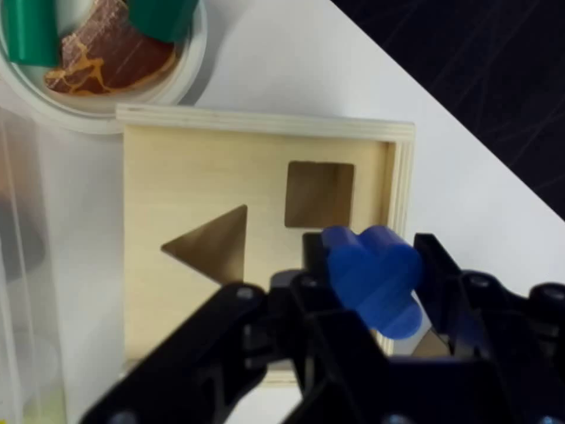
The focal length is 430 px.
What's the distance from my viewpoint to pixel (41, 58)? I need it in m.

around 0.293 m

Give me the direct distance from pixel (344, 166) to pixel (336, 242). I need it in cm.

around 6.6 cm

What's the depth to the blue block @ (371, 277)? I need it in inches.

around 6.2 in

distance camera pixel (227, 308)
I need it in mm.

around 112 mm

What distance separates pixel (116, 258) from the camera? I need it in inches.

around 13.5 in

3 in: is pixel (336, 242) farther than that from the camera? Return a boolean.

true

